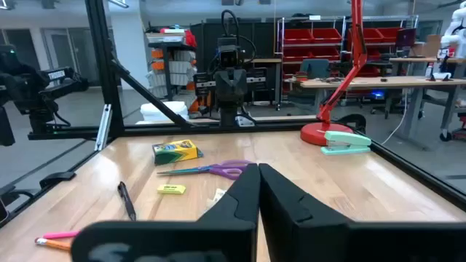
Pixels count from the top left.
Q: What left-right and up-down translation of the end effector aligns it with the small yellow eraser at 177,189, leaving depth alone?
A: 119 millimetres left, 201 millimetres down
B: 119 millimetres right, 201 millimetres up
C: 119 millimetres right, 201 millimetres down
D: 119 millimetres left, 201 millimetres up
A: A
Q: camera to the small yellow eraser at 177,189 distance pls
A: 442 millimetres
B: 103 millimetres
C: 213 millimetres
D: 50 millimetres
A: A
